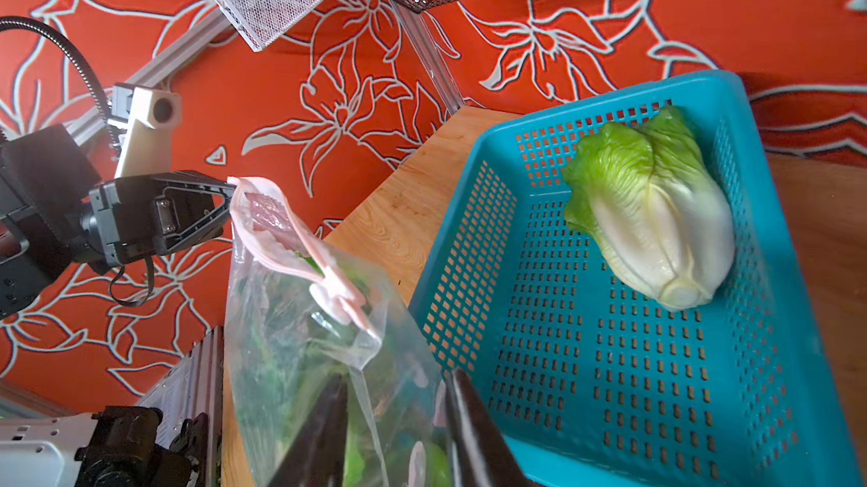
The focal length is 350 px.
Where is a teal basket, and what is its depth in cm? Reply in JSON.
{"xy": [651, 408], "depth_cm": 26.9}
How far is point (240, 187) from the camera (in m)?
0.216
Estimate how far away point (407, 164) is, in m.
0.780
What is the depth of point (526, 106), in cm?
65.6
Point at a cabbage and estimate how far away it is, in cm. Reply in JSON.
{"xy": [647, 201], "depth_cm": 29.3}
